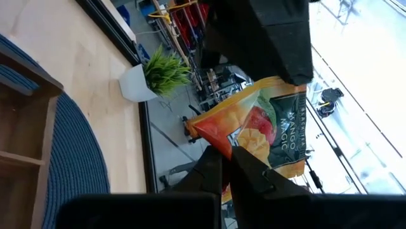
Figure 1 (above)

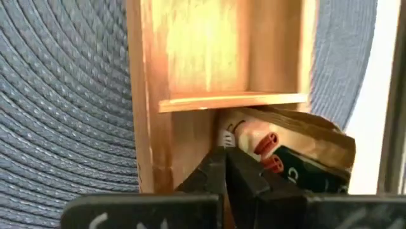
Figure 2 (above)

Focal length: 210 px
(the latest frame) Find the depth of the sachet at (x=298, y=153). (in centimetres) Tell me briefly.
Maybe 8.1 cm.
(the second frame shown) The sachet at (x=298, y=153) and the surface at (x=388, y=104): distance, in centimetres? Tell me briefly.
Around 22.1 cm, point to point.
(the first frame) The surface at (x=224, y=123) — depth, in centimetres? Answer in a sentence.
The surface at (x=224, y=123) sits about 10.0 cm away.
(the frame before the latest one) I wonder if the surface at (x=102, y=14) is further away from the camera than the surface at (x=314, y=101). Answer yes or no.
No
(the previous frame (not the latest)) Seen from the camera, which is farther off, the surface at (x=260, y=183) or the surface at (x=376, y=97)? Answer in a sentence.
The surface at (x=376, y=97) is the more distant one.
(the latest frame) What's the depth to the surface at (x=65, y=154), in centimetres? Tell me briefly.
Close to 10.3 cm.
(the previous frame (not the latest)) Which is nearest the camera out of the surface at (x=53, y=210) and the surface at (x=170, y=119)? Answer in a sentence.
That would be the surface at (x=53, y=210).
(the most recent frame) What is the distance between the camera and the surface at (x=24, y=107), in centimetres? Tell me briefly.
9.4 cm.
